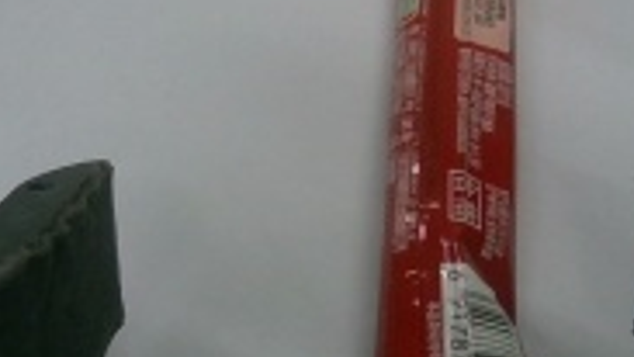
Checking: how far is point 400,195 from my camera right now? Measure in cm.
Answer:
Roughly 12.3 cm.
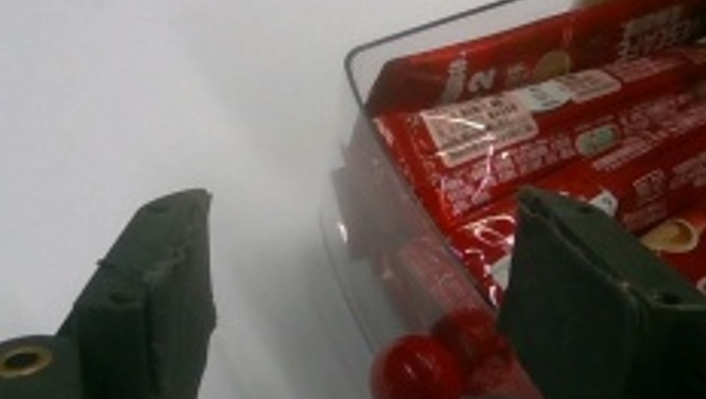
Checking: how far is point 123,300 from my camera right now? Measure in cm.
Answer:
Roughly 7.0 cm.
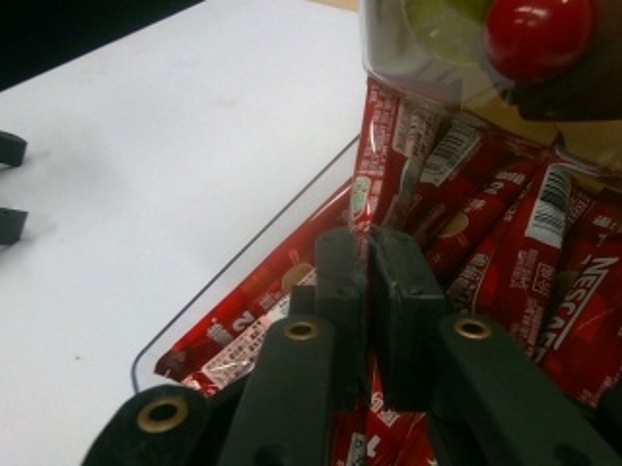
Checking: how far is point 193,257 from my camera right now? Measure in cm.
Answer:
Roughly 23.6 cm.
